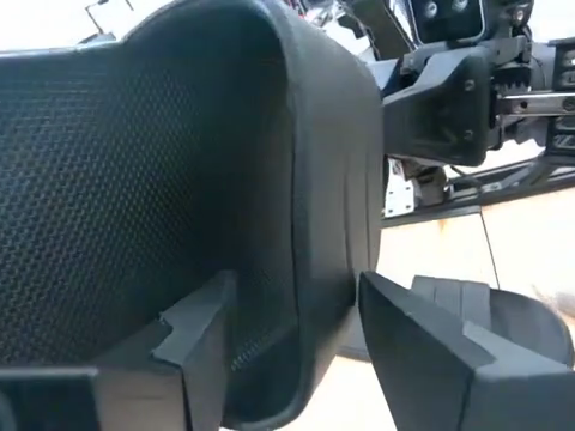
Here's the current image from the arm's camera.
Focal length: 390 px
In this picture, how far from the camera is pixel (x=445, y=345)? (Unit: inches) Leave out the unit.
2.6
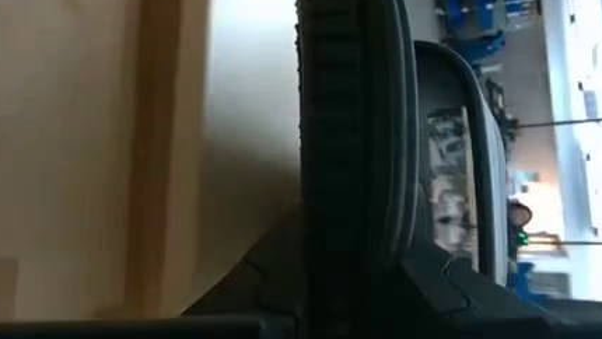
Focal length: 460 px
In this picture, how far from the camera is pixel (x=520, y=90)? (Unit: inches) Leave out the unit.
156.6
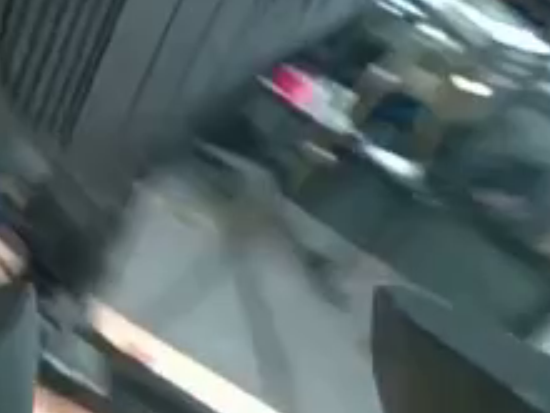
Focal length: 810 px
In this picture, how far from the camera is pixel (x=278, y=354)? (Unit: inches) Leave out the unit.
147.0
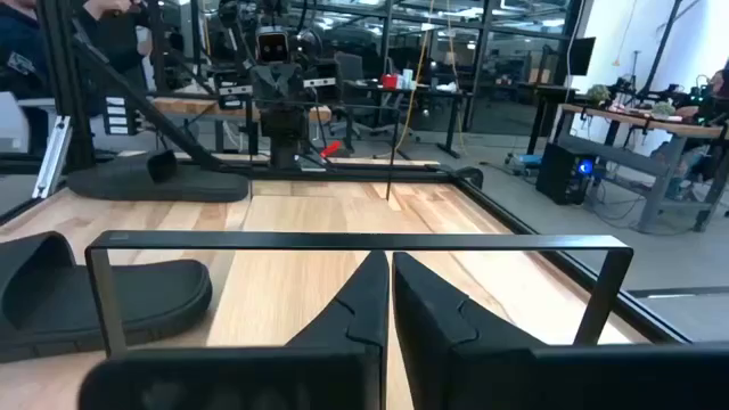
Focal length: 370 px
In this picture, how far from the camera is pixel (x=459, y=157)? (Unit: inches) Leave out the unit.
187.1
